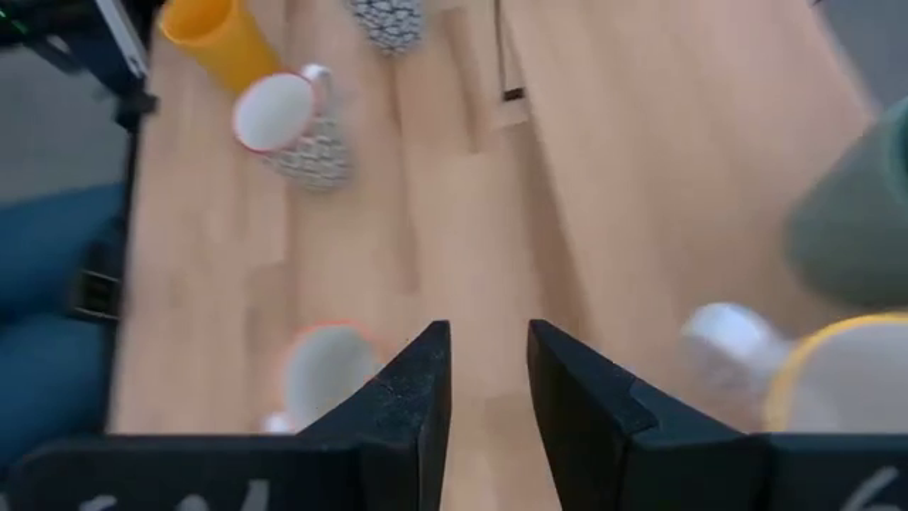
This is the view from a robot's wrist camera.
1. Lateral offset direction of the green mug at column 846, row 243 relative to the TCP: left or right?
right
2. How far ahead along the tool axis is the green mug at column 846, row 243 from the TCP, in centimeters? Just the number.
10.8
